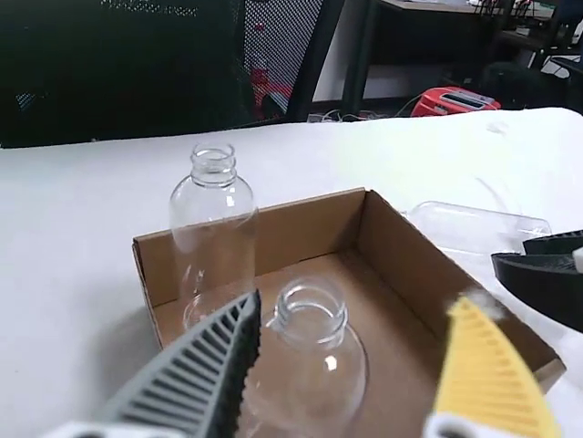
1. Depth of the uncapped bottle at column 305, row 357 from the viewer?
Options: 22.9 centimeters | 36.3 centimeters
22.9 centimeters
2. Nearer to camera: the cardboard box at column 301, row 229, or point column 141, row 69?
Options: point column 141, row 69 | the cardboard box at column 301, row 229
the cardboard box at column 301, row 229
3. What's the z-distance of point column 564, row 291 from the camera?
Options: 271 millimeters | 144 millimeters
144 millimeters
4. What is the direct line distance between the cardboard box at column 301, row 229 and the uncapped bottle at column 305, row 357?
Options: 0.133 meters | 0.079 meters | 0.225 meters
0.079 meters
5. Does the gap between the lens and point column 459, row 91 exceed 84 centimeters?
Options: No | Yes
Yes
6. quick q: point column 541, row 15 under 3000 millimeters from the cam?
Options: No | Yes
Yes
